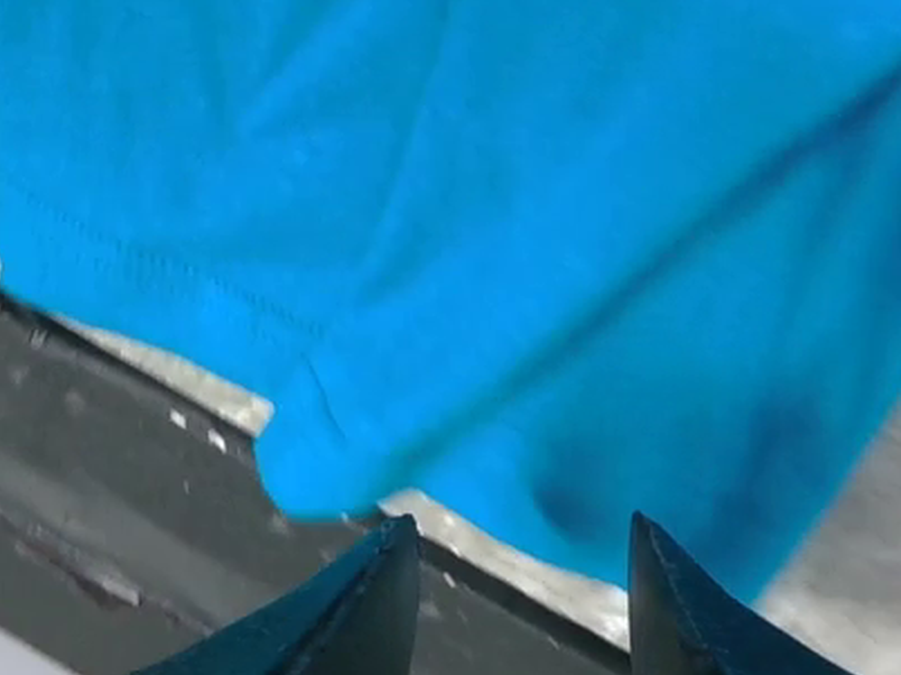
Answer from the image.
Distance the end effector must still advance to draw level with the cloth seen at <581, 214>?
~0.039m
